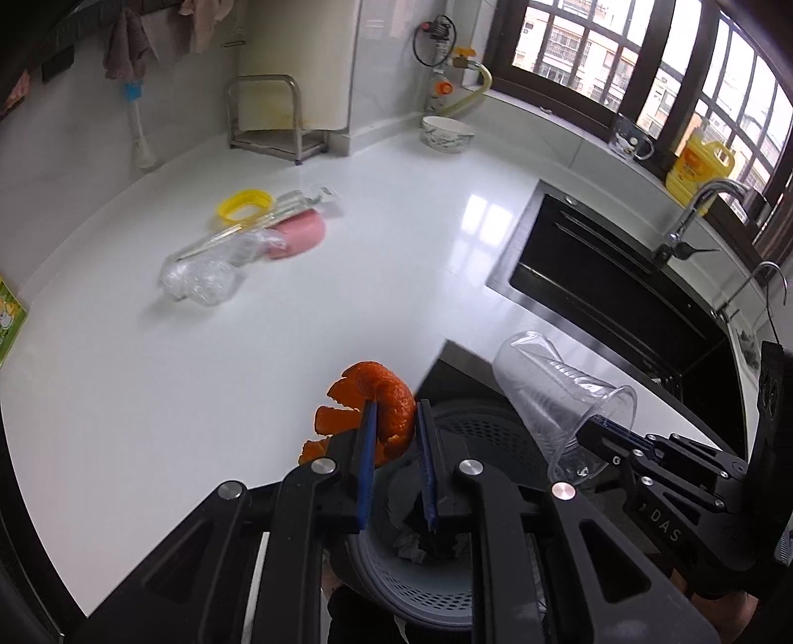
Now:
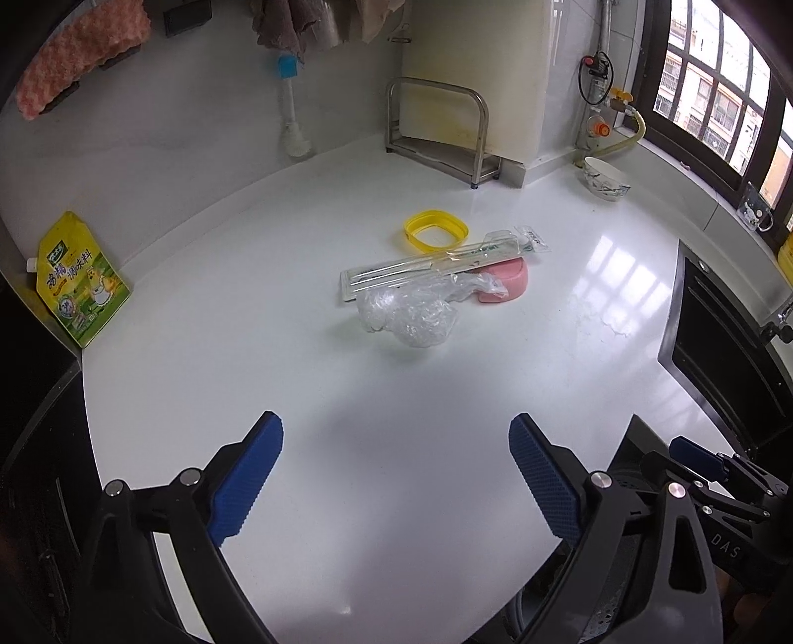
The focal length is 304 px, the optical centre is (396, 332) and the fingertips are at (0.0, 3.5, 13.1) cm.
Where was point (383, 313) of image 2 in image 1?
[177, 281]
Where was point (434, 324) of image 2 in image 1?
[211, 281]
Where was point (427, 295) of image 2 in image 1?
[210, 257]
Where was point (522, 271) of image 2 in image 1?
[312, 223]
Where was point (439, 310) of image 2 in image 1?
[215, 268]
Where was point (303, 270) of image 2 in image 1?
[140, 263]
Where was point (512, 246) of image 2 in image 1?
[301, 202]
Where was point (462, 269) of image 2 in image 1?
[249, 232]
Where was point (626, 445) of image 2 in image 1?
[444, 372]
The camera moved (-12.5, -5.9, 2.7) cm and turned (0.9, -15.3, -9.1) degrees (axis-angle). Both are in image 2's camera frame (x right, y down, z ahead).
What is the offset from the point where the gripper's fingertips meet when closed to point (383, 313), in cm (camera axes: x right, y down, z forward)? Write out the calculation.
Same point in image 1: (177, 281)
Lens distortion: too large to triangulate
Estimated depth ~ 26.7 cm
Right of the camera = (x - centre x) * depth / focal length = (383 - 396) * 26.7 / 304 = -1.1 cm
Down from the camera = (y - centre y) * depth / focal length = (313 - 332) * 26.7 / 304 = -1.7 cm
Offset = (right, down, depth) - fingertips = (-1.1, -1.7, 26.7) - (0.0, 3.5, 13.1) = (-1.1, -5.2, 13.6) cm
Between the fingers? no
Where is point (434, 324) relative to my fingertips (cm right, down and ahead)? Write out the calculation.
Same point in image 1: (211, 281)
Lens distortion: too large to triangulate
Estimated depth ~ 25.8 cm
Right of the camera = (x - centre x) * depth / focal length = (434 - 396) * 25.8 / 304 = 3.2 cm
Down from the camera = (y - centre y) * depth / focal length = (324 - 332) * 25.8 / 304 = -0.7 cm
Offset = (right, down, depth) - fingertips = (3.2, -0.7, 25.8) - (0.0, 3.5, 13.1) = (3.2, -4.2, 12.7) cm
Between the fingers? no
